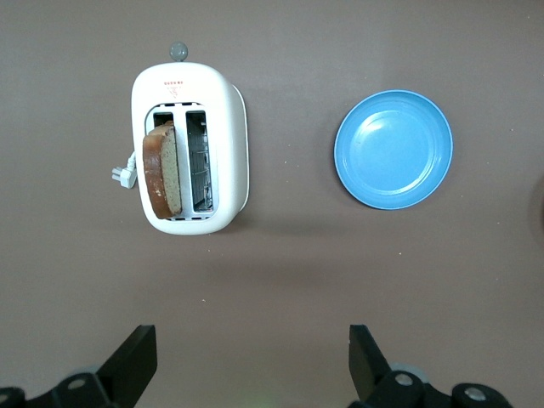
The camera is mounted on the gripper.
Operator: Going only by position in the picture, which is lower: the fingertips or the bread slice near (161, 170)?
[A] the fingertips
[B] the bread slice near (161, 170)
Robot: [A]
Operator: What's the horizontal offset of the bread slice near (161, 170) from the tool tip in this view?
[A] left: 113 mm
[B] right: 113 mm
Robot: [A]
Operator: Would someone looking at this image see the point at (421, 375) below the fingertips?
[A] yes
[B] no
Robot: [A]
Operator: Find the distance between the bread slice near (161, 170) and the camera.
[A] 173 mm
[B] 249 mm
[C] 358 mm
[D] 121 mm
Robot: [C]
